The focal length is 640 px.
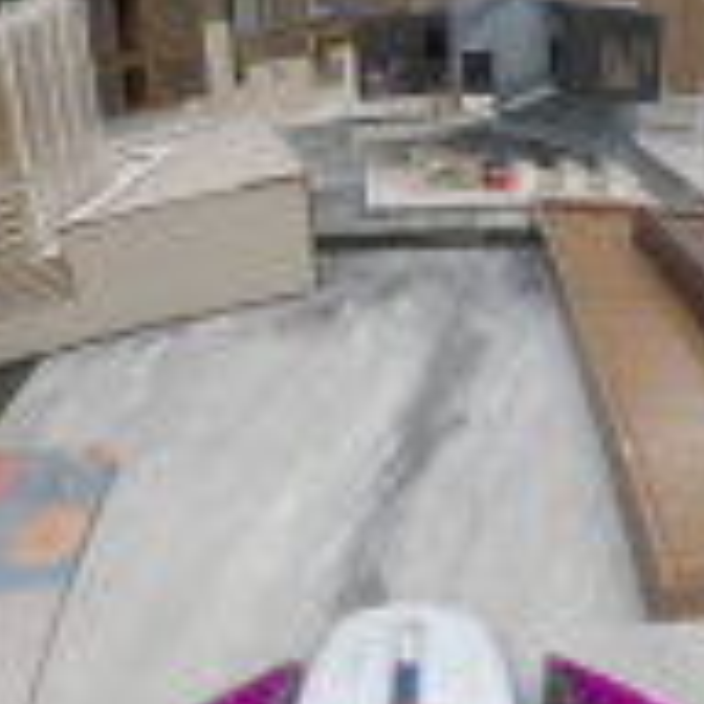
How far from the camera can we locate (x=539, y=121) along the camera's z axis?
593 millimetres

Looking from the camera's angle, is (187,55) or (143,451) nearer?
(143,451)

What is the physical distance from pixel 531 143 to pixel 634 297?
27.0 cm

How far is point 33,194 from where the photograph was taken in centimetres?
37.6

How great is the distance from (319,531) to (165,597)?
0.229 ft

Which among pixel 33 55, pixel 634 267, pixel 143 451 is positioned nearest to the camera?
pixel 143 451

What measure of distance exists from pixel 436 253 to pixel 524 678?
374 millimetres

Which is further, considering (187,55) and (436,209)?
(187,55)

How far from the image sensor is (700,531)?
22.2 centimetres

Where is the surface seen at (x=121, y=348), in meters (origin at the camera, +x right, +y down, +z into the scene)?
(-0.156, -0.005, 0.415)

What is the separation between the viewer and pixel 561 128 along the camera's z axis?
597mm

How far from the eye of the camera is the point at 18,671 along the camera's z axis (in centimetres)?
20.0

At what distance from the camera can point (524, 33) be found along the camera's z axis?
558mm

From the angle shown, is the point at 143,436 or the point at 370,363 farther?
the point at 370,363

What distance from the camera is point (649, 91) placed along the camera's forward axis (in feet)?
1.705

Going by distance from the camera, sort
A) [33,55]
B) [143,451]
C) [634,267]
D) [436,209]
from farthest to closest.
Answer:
1. [436,209]
2. [634,267]
3. [33,55]
4. [143,451]

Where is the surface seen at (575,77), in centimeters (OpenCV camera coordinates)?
(19.6, -25.6, 52.2)

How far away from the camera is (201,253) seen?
1.367 ft

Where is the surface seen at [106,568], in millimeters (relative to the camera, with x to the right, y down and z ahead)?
(-106, 88, 247)

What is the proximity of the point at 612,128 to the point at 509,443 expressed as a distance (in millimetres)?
447

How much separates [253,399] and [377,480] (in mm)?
98

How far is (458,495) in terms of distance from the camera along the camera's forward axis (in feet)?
0.884

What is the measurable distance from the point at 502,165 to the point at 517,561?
0.486 m
